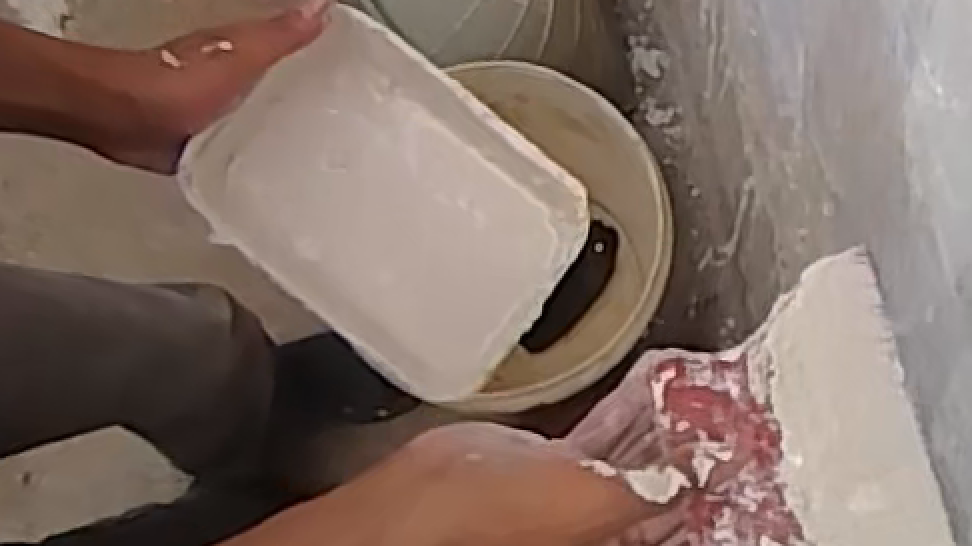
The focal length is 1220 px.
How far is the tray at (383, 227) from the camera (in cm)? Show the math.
Edges: (249, 92), (533, 325)
Real size ≈ 17.3 cm
Apparent size = √((533 - 249)² + (325 - 92)²) = 367 px
Depth = focal length × real size / apparent size = 1220 × 17.3 / 367 = 57.5 cm
